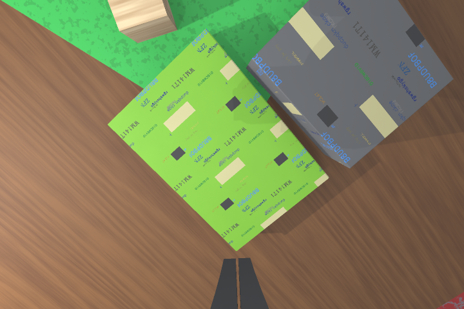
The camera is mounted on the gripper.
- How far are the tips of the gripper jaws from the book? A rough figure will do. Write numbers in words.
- sixteen centimetres
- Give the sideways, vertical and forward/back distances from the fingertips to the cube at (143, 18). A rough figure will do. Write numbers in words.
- seven centimetres to the left, thirteen centimetres up, fourteen centimetres forward
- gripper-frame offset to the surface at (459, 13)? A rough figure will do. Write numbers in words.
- twenty-three centimetres to the right, fifteen centimetres up, nineteen centimetres forward
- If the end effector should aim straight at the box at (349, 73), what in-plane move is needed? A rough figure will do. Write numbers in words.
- ten centimetres to the right, eight centimetres up
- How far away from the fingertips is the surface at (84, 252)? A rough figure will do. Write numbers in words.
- twenty-eight centimetres
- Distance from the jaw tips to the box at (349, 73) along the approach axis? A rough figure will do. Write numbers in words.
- thirteen centimetres
